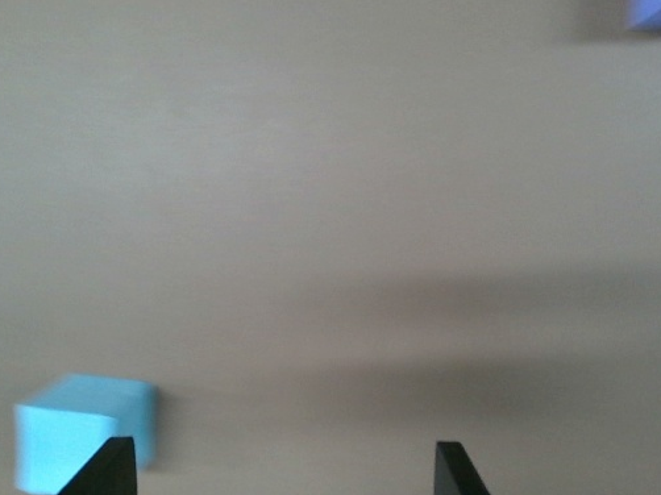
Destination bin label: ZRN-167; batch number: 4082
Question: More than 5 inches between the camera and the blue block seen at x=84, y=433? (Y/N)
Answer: Y.

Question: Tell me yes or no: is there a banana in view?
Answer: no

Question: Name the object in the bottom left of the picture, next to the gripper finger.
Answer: a light blue block

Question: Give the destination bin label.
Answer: ZRN-167

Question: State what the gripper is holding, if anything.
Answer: nothing

